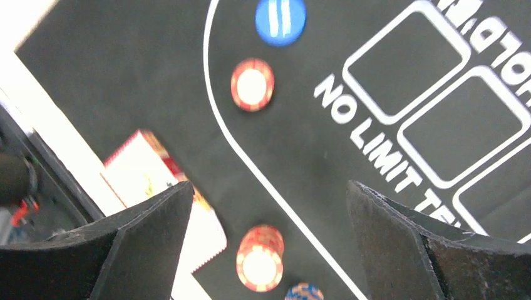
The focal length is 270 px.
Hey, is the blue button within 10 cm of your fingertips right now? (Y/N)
N
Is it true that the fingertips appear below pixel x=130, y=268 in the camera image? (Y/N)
N
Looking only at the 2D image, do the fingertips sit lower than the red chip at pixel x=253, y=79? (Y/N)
Y
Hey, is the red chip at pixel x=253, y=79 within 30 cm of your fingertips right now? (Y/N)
Y
